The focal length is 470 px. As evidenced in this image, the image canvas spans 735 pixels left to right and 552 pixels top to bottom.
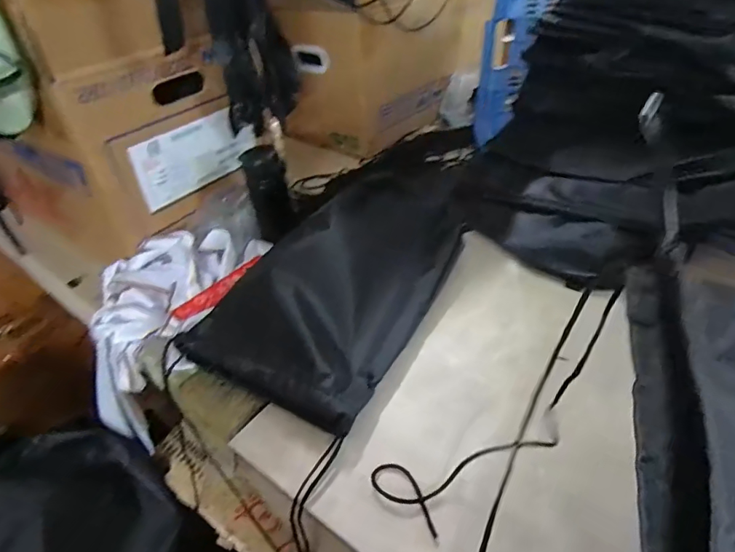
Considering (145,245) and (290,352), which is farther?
(145,245)

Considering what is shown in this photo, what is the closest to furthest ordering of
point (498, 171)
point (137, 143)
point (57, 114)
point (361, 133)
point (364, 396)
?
point (364, 396), point (57, 114), point (137, 143), point (498, 171), point (361, 133)

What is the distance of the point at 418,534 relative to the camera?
1.368 feet

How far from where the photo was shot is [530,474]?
17.73 inches

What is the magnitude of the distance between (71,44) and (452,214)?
0.546 metres

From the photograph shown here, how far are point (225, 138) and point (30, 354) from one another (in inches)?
31.62

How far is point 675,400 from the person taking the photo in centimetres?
25.2

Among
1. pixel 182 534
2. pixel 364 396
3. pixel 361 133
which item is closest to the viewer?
pixel 364 396

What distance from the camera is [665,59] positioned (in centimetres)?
65.3

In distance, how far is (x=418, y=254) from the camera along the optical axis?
2.199 ft

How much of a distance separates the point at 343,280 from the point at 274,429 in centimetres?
20.0

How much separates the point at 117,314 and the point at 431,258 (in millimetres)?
427

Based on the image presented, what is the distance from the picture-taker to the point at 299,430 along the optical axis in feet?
1.703

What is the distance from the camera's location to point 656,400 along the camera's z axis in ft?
0.840

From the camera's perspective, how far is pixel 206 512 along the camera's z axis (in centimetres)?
72.3

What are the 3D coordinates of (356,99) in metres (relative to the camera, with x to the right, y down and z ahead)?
(-0.021, -0.356, 0.933)

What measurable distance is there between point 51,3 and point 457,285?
58.2 centimetres

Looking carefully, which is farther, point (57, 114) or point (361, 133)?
point (361, 133)

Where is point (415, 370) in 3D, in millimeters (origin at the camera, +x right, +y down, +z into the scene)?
(56, 108, 549)

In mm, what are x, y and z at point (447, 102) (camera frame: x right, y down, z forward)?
(183, -399, 1063)

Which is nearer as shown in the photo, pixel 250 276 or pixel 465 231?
pixel 250 276

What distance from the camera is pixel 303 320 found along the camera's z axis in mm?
568

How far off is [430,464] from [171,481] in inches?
19.24
